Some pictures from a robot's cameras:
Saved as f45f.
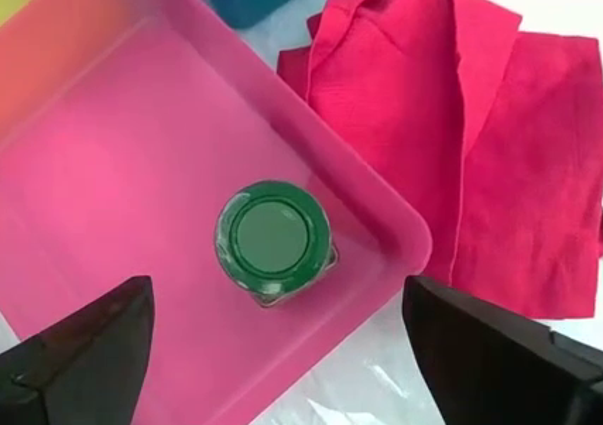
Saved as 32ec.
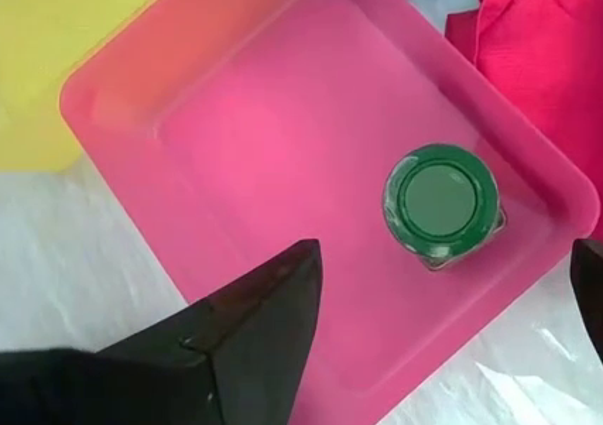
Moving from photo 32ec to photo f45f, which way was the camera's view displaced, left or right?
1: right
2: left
1
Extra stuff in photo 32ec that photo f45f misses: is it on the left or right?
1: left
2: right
1
